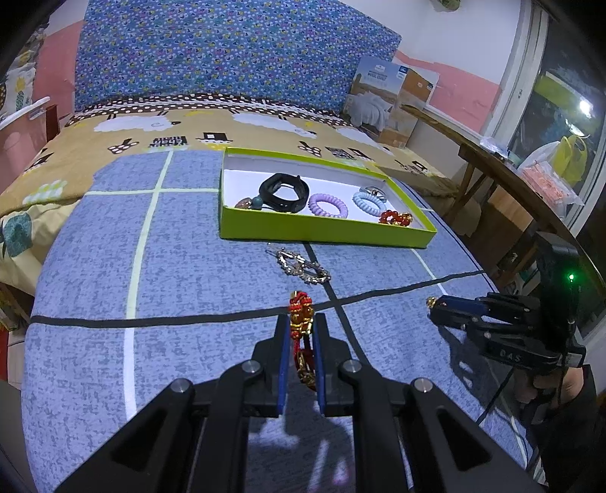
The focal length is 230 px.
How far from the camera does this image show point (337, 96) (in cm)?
125.2

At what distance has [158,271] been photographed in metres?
0.158

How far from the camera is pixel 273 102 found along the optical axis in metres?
1.119

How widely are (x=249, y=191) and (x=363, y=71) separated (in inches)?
56.12

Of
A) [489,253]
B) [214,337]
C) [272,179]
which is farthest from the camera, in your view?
[489,253]

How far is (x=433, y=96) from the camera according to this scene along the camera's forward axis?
106.0 cm

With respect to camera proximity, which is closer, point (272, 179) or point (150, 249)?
point (150, 249)

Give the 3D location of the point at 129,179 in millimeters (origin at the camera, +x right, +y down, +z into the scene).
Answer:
(-217, -102, 225)

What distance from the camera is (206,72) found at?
854 millimetres

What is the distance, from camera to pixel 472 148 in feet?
1.329

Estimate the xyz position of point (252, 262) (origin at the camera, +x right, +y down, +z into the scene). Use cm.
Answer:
(-4.0, 0.2, 19.5)

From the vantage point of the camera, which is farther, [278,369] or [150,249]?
[150,249]

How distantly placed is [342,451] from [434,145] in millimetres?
1563

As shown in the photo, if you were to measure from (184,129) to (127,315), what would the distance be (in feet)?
2.219

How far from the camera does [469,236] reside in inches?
40.29

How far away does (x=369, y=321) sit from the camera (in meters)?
0.184

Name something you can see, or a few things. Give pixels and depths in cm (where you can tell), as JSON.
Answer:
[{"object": "silver chain", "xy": [303, 267]}, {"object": "green box", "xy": [326, 231], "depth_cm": 22.8}]

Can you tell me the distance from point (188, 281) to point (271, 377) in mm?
122
